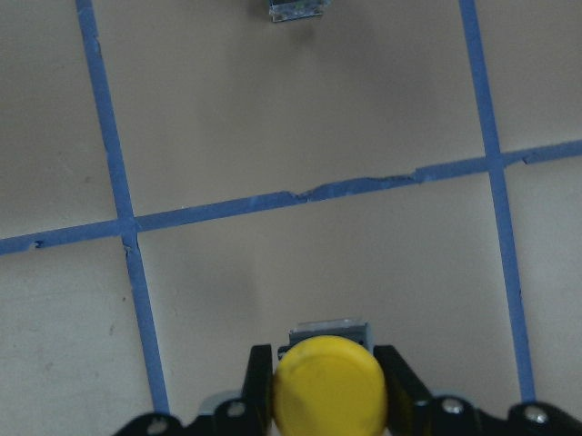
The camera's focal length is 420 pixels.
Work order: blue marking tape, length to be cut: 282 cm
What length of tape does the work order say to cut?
282 cm

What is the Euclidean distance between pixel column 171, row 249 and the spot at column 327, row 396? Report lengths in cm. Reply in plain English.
roughly 16.3 centimeters

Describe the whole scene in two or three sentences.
A black gripper reaches in from the bottom of the photo, with a round yellow object between its fingers. Below it is a plain greyish-beige surface marked with crossing blue lines. A small silvery object sits just beyond the yellow one, and another is partly visible at the top edge.

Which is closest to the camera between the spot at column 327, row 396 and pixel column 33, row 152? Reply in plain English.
Looks like the spot at column 327, row 396.

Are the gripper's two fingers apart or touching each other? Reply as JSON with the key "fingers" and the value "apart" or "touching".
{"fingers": "apart"}

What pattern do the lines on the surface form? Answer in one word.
Grid

